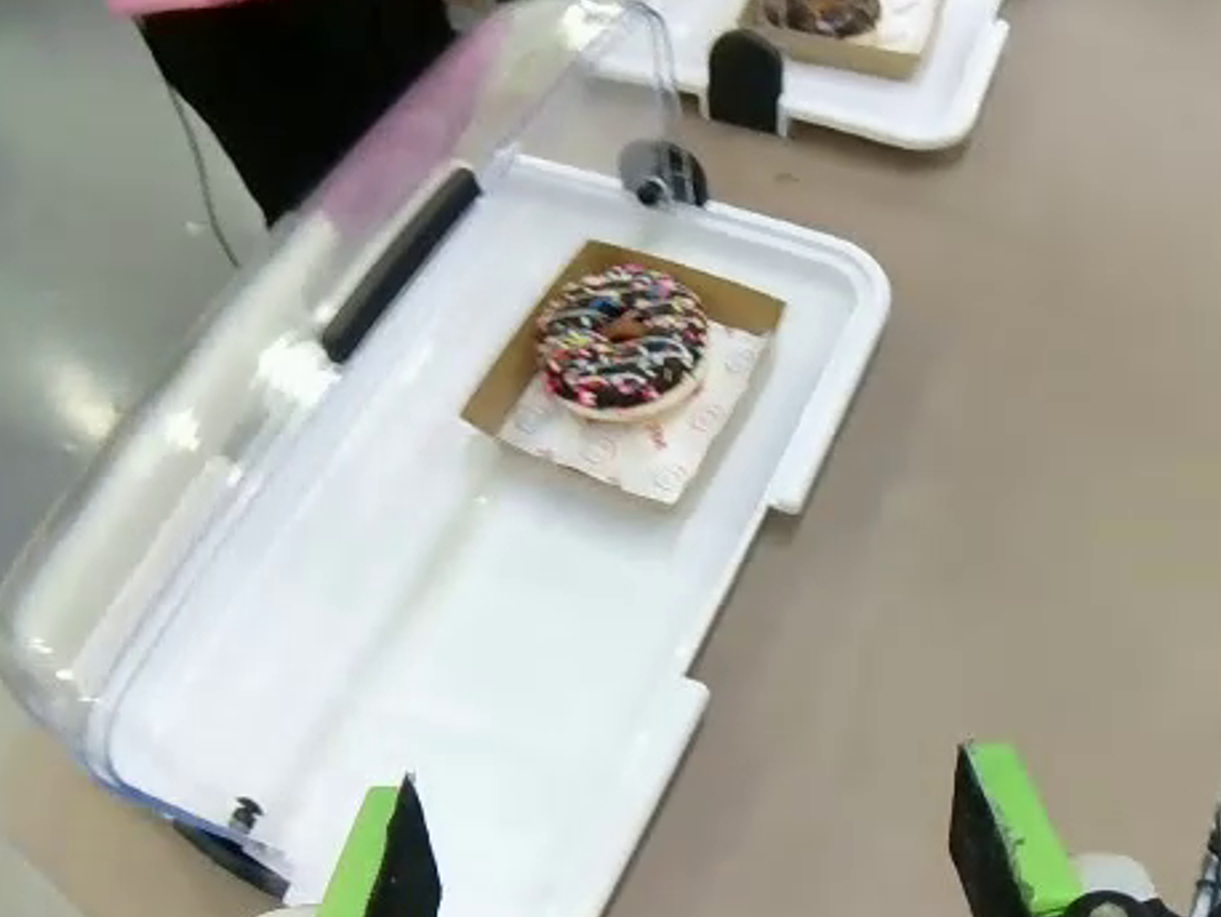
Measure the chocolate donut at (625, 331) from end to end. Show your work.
True size ≈ 8.9 cm
Edge pixels: (539, 341), (705, 341)
Apparent size = 705 - 539 = 166 px
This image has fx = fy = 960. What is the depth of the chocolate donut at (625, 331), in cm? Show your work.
Depth = focal length * true size / apparent size = 960 * 8.9 / 166 = 51.5 cm
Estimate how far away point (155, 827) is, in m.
0.43
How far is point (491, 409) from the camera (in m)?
0.51
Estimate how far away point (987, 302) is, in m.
0.56
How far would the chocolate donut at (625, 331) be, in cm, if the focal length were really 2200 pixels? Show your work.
Depth = focal length * true size / apparent size = 2200 * 8.9 / 166 = 118.0 cm
